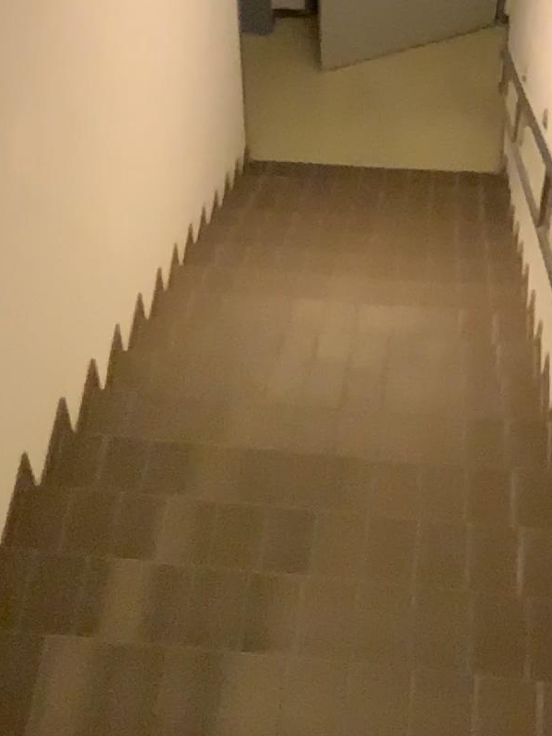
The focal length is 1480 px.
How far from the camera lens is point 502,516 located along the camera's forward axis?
3153mm

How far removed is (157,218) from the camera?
467cm

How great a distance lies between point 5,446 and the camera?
310 cm

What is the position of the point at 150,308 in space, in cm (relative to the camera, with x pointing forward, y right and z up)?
(447, -38, 18)

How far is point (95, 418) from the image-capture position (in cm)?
364

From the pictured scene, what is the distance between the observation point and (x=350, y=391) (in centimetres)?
392

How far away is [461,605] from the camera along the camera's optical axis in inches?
109

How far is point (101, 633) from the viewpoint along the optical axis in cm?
265

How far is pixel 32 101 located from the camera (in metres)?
3.10

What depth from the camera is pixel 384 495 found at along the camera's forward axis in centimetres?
327
